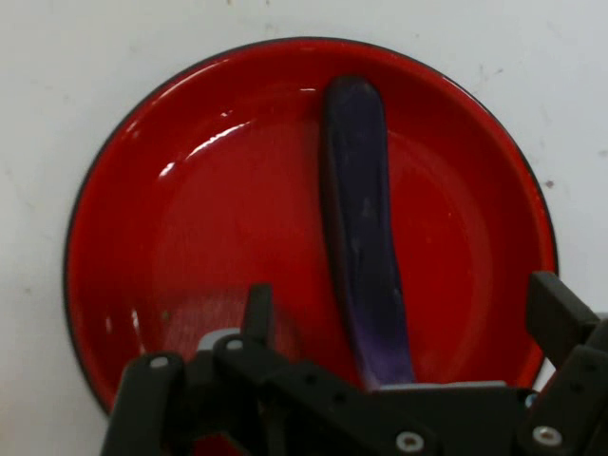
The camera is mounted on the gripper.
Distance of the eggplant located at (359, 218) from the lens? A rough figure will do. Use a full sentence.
In this image, the depth of the eggplant located at (359, 218) is roughly 28 cm.

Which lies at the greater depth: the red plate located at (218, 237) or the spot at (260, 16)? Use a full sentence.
Of the pair the red plate located at (218, 237) and the spot at (260, 16), the one farther out is the spot at (260, 16).

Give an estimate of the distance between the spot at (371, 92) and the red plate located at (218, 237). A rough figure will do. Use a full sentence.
The direct distance between the spot at (371, 92) and the red plate located at (218, 237) works out to 11 cm.

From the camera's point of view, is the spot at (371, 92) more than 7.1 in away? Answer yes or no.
yes

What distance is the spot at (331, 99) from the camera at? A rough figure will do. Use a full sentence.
Measured from the camera, the spot at (331, 99) is 30 cm away.

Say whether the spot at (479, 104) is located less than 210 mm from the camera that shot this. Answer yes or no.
no

